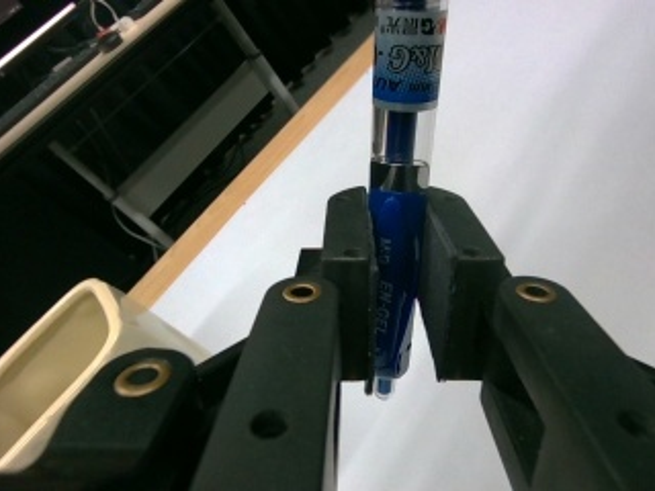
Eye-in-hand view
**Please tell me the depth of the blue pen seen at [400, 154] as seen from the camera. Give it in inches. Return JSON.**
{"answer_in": 3.8}

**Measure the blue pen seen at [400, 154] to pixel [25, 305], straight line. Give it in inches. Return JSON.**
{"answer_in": 77.6}

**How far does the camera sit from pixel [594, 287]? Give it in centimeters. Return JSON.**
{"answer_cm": 19.9}

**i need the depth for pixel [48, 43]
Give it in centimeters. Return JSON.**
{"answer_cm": 138.0}

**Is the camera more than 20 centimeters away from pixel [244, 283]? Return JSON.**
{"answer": true}

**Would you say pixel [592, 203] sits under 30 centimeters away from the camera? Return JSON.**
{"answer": true}

